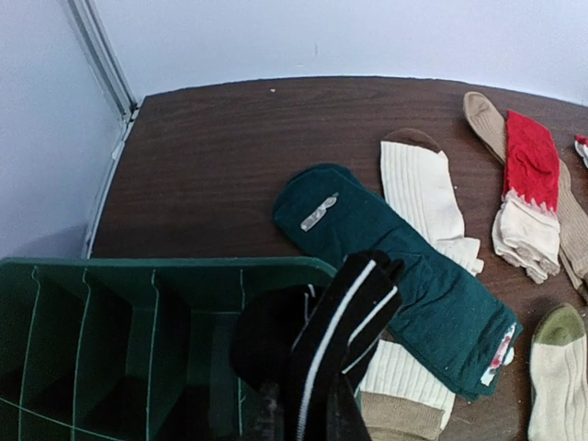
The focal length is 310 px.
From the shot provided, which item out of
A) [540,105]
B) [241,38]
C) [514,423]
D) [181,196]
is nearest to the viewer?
[514,423]

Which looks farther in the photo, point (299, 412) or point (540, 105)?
point (540, 105)

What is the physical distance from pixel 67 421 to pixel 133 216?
0.704ft

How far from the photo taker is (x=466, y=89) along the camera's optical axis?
0.407 m

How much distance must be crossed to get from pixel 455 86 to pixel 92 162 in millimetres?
546

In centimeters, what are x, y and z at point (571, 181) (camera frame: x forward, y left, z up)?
(31.8, -37.8, 6.7)

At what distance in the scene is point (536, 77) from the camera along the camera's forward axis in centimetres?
40.8

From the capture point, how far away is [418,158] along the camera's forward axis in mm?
310

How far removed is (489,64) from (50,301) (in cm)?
64.9

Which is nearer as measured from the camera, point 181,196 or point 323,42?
point 181,196

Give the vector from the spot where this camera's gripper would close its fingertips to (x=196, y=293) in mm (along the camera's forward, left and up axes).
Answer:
(123, 79, 5)

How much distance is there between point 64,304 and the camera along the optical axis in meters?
0.211

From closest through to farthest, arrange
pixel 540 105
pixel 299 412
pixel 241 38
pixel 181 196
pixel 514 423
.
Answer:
pixel 299 412 < pixel 514 423 < pixel 181 196 < pixel 241 38 < pixel 540 105

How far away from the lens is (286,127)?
358mm

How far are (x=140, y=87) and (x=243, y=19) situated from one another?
7.68 inches

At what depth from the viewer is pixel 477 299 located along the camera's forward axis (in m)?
0.232

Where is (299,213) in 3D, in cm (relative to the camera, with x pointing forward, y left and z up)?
(28.3, 0.2, 1.4)

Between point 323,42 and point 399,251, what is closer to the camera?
point 399,251

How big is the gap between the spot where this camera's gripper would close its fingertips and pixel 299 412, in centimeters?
2.7

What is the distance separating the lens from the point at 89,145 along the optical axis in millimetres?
342

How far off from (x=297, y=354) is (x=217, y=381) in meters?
0.177

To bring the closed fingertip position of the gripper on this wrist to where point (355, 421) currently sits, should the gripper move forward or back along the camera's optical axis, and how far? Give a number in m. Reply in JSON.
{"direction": "back", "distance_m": 0.031}

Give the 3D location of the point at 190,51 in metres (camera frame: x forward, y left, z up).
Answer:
(0.365, 0.156, 0.248)

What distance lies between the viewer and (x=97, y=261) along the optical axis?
0.593 ft

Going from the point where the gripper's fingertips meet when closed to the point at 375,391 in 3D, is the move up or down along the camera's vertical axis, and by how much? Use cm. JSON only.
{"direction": "down", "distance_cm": 7.0}

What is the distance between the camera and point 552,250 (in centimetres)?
25.5

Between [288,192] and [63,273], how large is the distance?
21.1 centimetres
